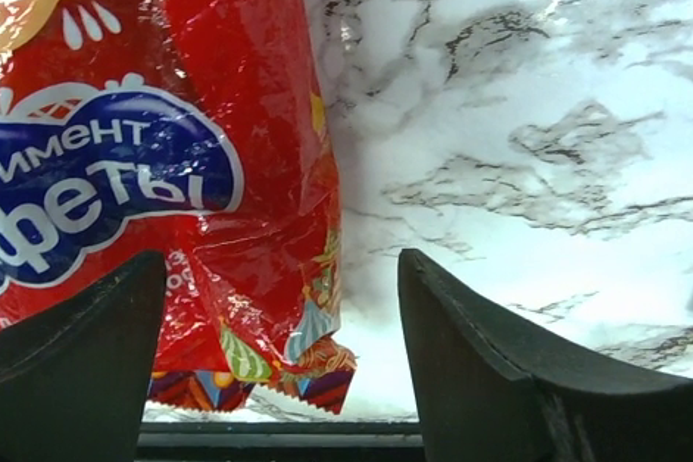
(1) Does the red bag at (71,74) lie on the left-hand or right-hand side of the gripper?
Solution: Left
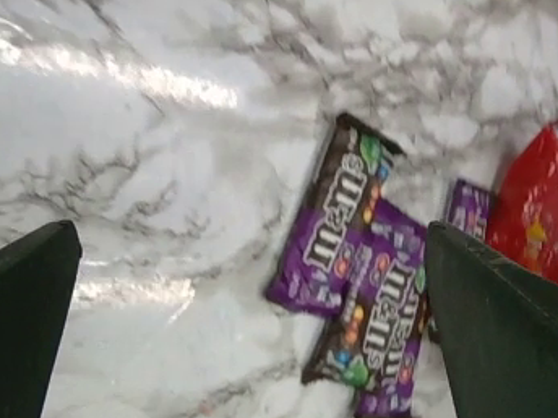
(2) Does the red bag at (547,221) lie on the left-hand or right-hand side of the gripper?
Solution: Right
